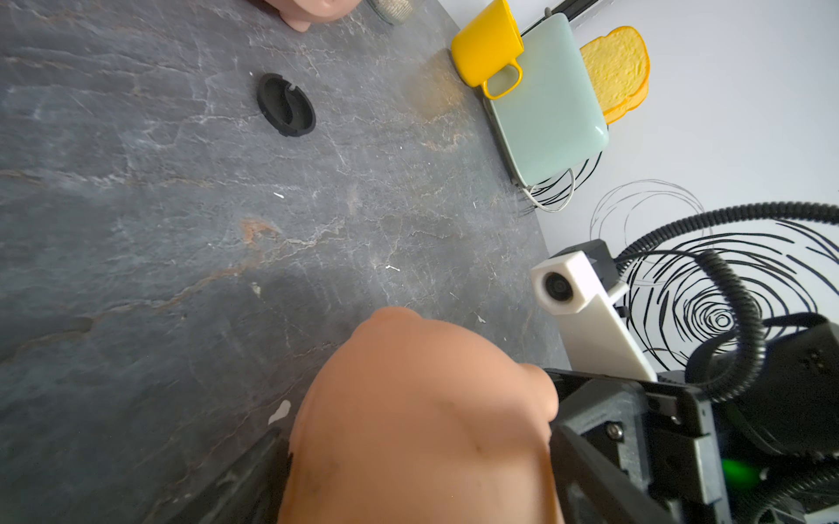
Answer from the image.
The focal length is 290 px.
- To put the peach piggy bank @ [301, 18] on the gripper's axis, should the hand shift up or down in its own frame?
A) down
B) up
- B
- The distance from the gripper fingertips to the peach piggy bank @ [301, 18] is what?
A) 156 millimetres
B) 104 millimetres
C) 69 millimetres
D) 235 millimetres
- D
